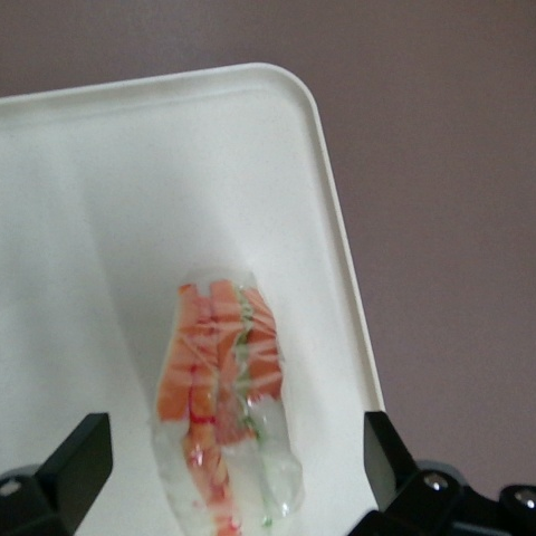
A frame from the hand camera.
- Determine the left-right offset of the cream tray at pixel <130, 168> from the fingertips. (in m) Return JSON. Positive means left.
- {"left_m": 0.071}
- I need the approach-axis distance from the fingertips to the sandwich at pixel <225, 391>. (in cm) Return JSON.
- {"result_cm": 2.0}
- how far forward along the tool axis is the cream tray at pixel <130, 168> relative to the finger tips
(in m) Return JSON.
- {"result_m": 0.106}
